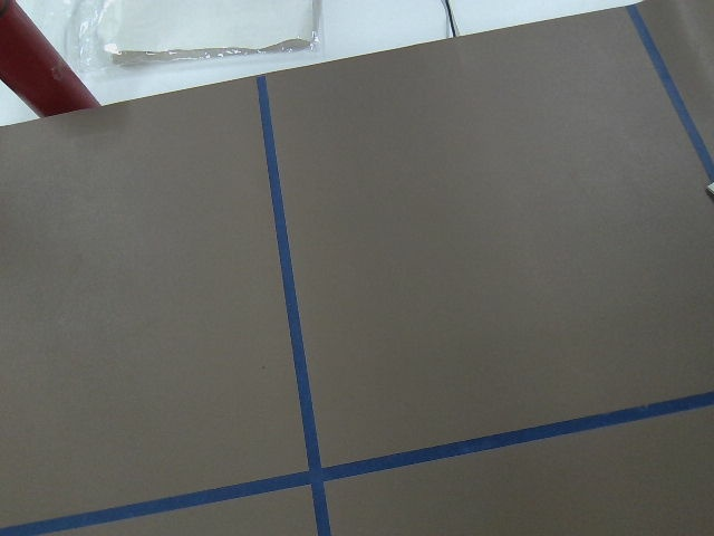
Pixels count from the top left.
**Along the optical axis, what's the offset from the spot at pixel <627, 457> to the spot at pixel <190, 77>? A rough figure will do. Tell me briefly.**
by 0.28 m

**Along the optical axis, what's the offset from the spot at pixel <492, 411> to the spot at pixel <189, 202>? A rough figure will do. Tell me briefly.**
by 0.08 m

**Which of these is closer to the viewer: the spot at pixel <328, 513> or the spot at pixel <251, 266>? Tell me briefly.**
the spot at pixel <328, 513>

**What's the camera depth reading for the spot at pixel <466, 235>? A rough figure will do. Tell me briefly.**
Roughly 0.47 m from the viewpoint.

